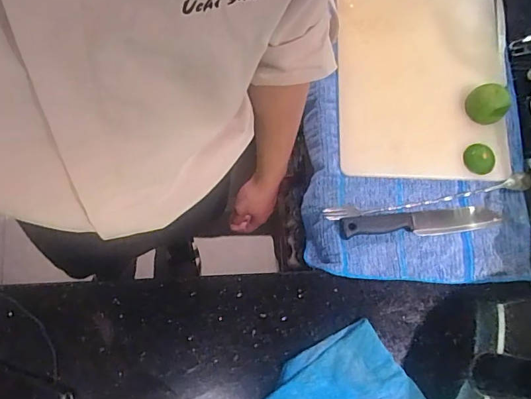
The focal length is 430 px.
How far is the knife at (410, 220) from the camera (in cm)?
60.5
